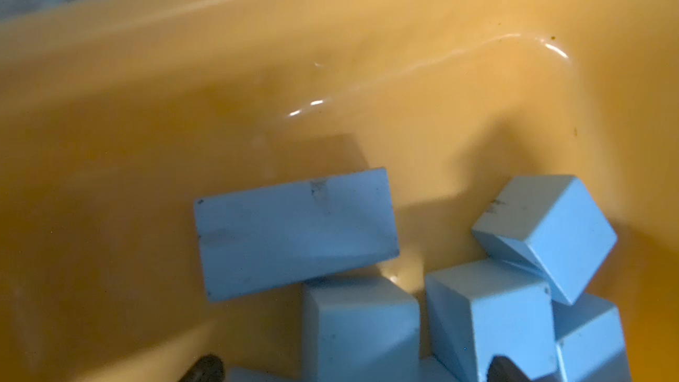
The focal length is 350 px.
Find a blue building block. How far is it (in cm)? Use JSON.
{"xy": [288, 233], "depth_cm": 10.6}
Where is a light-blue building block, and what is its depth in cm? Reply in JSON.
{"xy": [487, 301], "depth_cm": 11.2}
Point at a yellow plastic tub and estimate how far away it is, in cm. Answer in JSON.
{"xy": [563, 29], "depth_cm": 15.3}
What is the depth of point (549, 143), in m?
0.156
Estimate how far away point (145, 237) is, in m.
0.112
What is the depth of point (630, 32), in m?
0.145
